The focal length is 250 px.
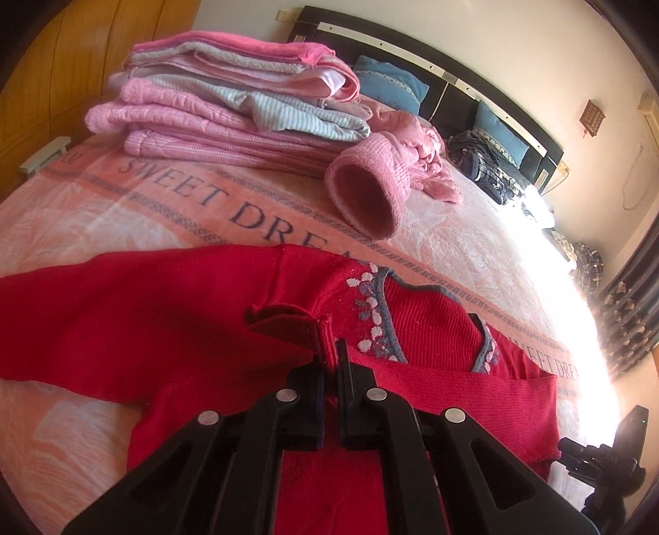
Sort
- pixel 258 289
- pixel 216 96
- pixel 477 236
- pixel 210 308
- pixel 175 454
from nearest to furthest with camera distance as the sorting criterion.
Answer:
pixel 175 454, pixel 210 308, pixel 258 289, pixel 216 96, pixel 477 236

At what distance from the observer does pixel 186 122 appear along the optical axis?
246mm

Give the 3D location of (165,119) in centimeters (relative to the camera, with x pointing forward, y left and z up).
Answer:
(23.1, 21.7, 21.2)

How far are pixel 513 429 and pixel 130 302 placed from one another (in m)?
0.381

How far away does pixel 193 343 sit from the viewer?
15.2 cm

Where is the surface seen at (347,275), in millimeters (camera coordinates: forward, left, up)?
(249, -18, 4)

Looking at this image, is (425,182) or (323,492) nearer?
(323,492)

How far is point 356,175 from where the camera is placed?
0.922 ft

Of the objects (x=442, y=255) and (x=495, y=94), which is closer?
(x=442, y=255)

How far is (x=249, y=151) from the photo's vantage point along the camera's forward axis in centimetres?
31.1

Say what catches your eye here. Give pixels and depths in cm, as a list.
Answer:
- ribbed red knit sweater (165, 313): 15.5 cm

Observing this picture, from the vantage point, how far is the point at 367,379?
3.46 inches

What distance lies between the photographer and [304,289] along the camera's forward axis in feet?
0.731

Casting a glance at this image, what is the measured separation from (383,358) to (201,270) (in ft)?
0.560

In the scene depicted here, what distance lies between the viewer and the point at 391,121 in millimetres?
552

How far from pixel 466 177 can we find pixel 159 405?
1.168m

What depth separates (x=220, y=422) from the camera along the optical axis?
62mm

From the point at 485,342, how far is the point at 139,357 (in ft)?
1.085
